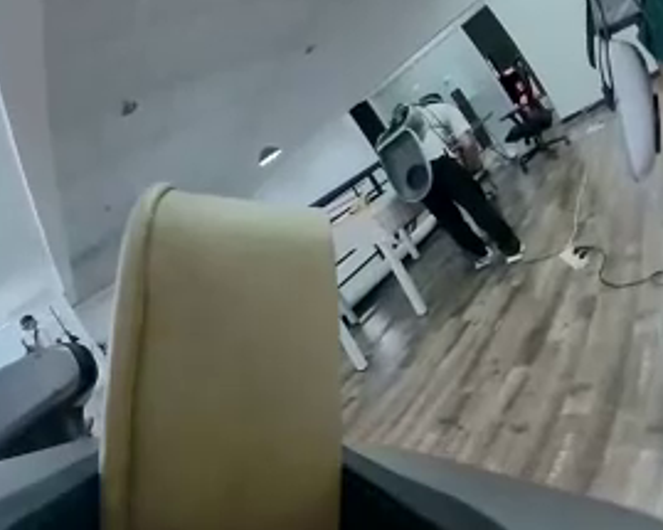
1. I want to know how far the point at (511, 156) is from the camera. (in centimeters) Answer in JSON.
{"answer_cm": 469.4}
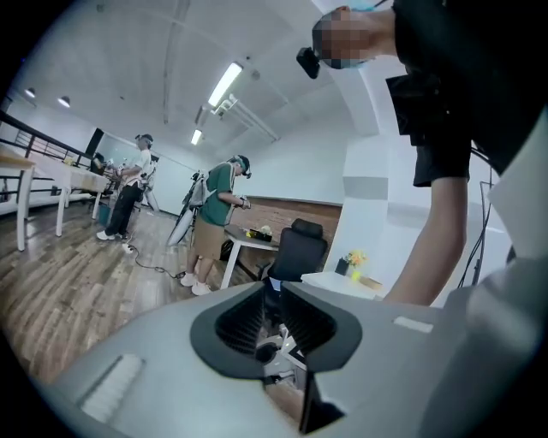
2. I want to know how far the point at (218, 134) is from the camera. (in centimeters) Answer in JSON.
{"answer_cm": 350.2}
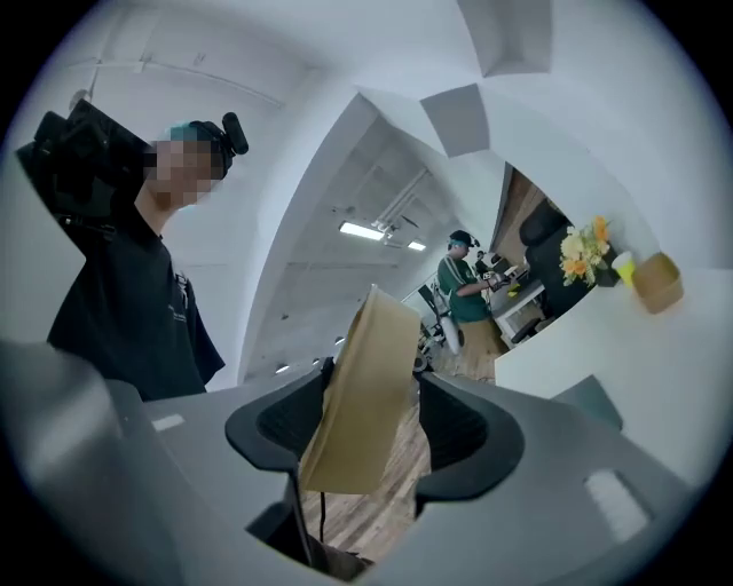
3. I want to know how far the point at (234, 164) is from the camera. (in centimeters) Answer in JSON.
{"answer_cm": 134.4}
